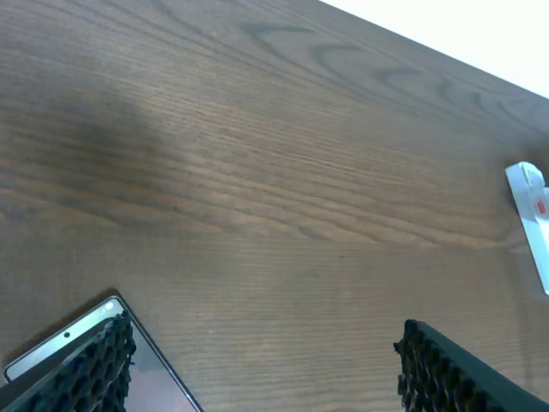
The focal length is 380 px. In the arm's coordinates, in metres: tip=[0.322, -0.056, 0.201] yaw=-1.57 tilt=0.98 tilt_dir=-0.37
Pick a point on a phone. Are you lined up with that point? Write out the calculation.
Phone: at (160, 396)
Spot straight below the gripper: (131, 365)
Error right in the picture ≈ 0.023 m
Error up in the picture ≈ -0.020 m
Picture right, in the arm's axes = (cos(yaw), sin(yaw)) = (cos(-1.57), sin(-1.57)) = (0.001, -1.000)
Picture up, in the arm's axes = (-sin(yaw), cos(yaw)) = (1.000, 0.001)
Move = error right × picture right + error up × picture up = 0.023 × (0.001, -1.000) + (-0.020) × (1.000, 0.001) = (-0.020, -0.023) m
New position = tip + move = (0.322, -0.056) + (-0.020, -0.023) = (0.302, -0.079) m
Distance to move = √((-0.020)² + (-0.023)²) = 0.030 m
Lined up (within 0.02 m)? 0.030 ≥ 0.02, so no
